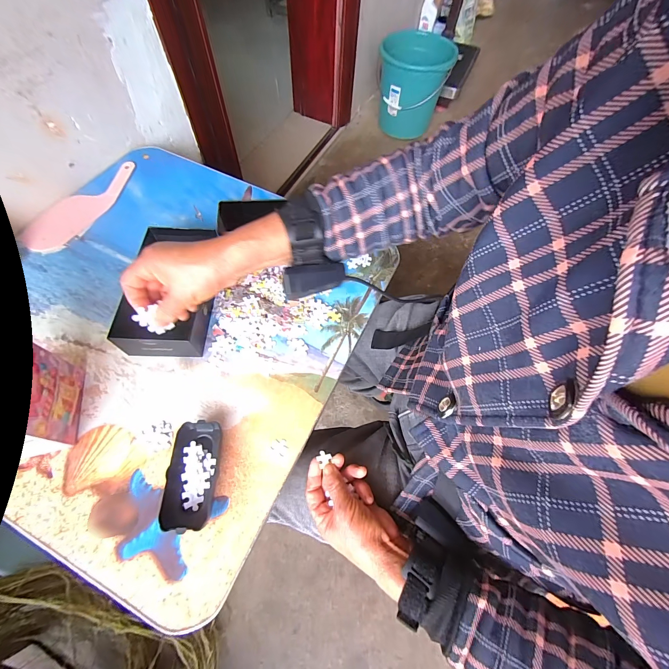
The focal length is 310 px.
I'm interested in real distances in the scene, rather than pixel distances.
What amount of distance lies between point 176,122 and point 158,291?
546mm

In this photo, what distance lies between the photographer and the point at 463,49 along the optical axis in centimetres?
159.2

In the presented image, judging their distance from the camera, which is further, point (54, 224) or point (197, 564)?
point (54, 224)

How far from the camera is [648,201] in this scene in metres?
0.12

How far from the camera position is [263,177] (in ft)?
4.63

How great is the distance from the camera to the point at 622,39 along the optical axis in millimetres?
163

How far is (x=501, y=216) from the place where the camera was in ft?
0.69

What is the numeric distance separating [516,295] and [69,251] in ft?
2.06

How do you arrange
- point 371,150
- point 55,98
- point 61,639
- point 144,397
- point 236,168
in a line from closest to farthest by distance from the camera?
point 144,397 → point 55,98 → point 61,639 → point 236,168 → point 371,150

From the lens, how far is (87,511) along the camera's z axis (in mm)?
339

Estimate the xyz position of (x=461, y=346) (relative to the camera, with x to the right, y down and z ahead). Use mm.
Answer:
(104, 10, 255)

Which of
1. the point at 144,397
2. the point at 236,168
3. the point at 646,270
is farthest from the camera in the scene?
the point at 236,168

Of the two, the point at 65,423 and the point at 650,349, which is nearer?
the point at 650,349

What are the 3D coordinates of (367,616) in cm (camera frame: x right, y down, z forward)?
(7.3, 62.0, 68.3)

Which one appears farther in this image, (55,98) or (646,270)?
(55,98)

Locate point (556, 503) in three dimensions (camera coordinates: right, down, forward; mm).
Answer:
(131, 100, 184)

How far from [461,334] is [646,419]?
0.13 m

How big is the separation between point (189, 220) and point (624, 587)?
2.101 ft

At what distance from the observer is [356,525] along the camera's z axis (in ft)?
1.11

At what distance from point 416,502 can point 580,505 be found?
226 millimetres

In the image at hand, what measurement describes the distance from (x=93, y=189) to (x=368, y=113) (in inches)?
56.50

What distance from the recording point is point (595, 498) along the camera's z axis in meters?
0.17

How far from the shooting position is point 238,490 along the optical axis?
36.0 centimetres
